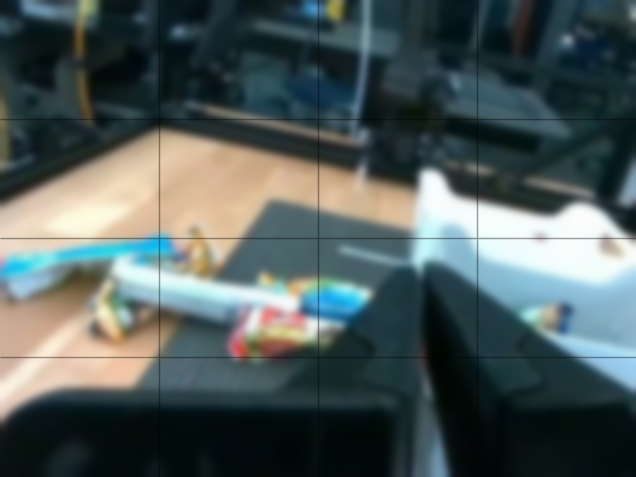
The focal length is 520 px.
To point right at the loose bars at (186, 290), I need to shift 0.134 m left and 0.137 m down.
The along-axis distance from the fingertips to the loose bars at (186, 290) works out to 0.230 m.
